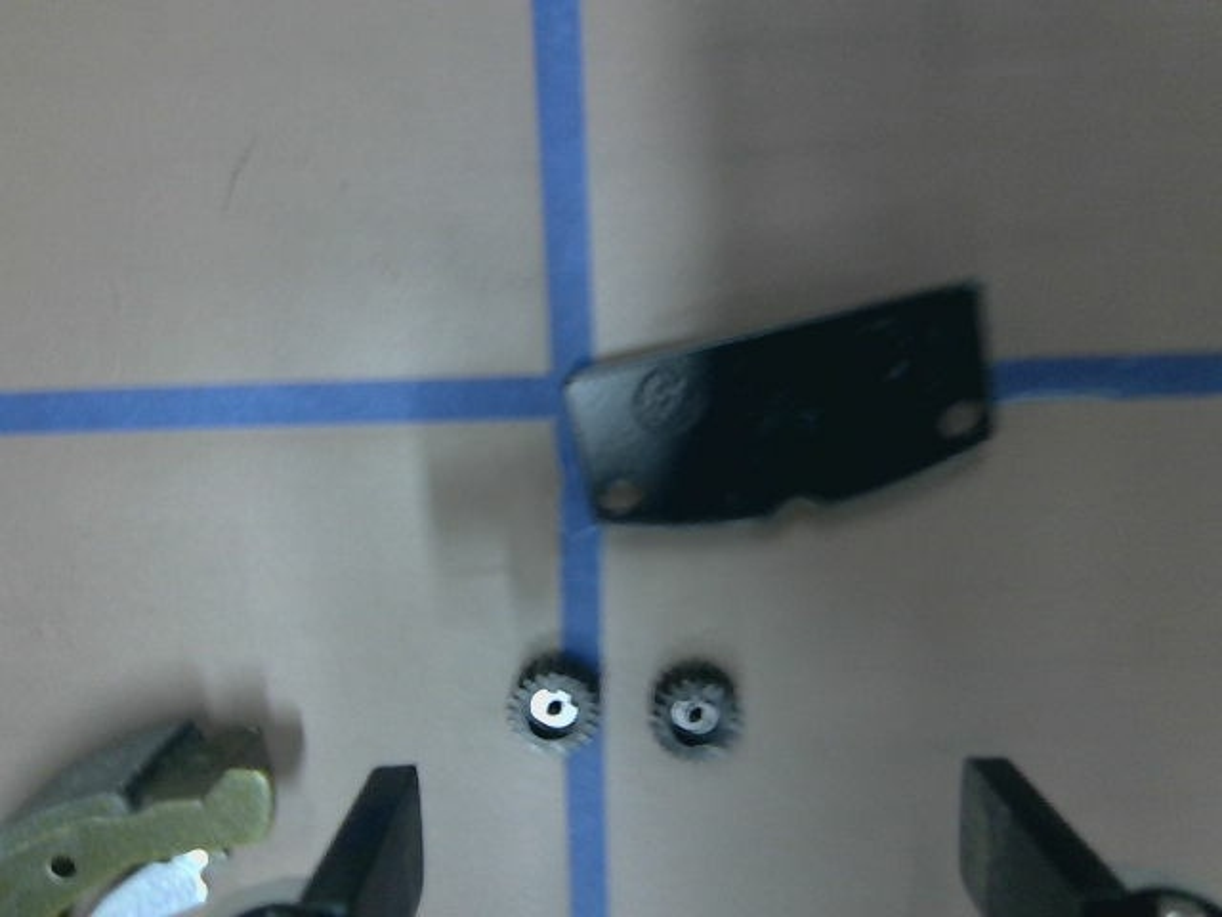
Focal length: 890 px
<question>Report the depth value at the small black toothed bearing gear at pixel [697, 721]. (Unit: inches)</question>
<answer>approximately 8.2 inches</answer>
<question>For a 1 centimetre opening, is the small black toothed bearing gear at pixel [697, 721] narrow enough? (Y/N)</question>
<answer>N</answer>
